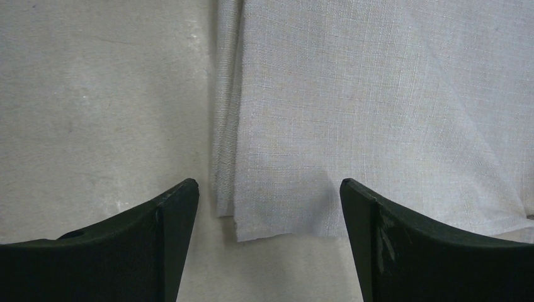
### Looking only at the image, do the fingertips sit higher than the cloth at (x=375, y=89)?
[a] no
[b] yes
[a] no

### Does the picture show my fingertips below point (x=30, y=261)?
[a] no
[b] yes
[a] no

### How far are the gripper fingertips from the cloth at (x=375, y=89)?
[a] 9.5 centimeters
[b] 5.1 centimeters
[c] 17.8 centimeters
[a] 9.5 centimeters

